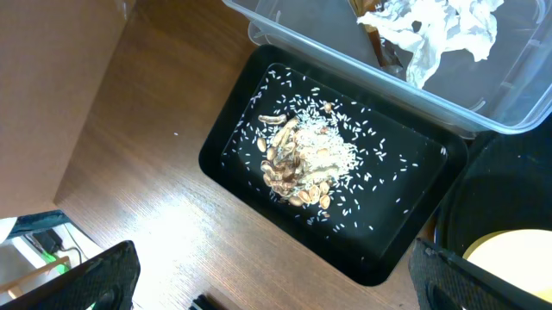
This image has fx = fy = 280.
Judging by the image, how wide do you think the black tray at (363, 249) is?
0.281 m.

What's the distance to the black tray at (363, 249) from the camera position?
0.340 m.

